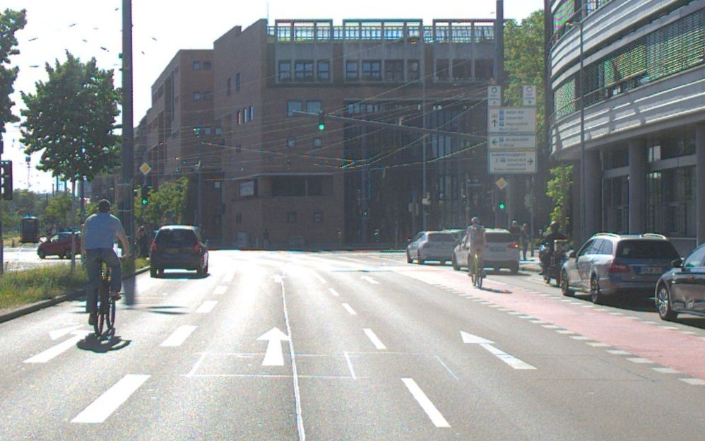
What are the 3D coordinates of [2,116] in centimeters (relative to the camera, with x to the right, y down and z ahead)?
(-610, -171, 1982)

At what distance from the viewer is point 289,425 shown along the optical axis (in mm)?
9068

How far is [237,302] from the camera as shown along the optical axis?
77.0 ft

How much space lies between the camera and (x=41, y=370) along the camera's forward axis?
12227mm

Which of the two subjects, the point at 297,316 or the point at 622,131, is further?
the point at 622,131

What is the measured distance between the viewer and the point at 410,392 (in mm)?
10832

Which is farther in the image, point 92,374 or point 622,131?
point 622,131

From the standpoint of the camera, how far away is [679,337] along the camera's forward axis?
1715cm

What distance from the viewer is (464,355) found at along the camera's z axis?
1413cm

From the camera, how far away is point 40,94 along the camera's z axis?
32.0 meters

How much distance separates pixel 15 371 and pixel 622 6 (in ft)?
101

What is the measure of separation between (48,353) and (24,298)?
7.83 meters

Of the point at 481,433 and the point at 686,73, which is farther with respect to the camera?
the point at 686,73

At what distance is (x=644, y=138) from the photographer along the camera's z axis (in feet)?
129

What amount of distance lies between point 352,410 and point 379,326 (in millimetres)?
8426

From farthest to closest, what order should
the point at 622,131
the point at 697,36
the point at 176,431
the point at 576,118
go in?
the point at 576,118 → the point at 622,131 → the point at 697,36 → the point at 176,431

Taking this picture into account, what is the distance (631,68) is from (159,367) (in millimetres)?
28726

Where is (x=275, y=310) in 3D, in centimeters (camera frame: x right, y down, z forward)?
(-146, 162, 2141)

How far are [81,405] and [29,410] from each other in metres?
0.43

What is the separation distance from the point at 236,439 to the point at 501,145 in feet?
148

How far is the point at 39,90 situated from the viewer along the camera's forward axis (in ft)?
105

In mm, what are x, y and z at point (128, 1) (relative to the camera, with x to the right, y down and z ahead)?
(-8264, -7698, 41963)

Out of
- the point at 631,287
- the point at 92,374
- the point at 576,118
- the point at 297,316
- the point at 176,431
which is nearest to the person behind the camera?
the point at 176,431
